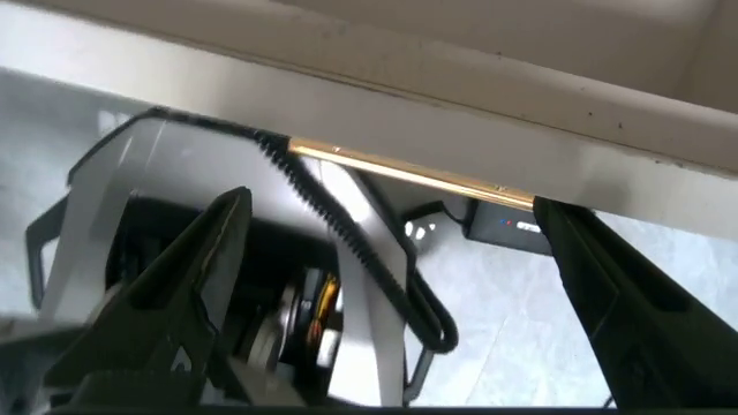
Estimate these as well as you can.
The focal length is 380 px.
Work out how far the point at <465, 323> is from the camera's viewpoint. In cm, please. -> Its depth is about 82.5 cm.
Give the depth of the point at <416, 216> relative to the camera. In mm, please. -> About 728 mm.
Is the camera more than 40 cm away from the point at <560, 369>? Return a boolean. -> True
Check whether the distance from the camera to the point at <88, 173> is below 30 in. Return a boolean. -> True
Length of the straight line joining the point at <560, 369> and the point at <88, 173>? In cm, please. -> Roughly 98.6 cm in a straight line.
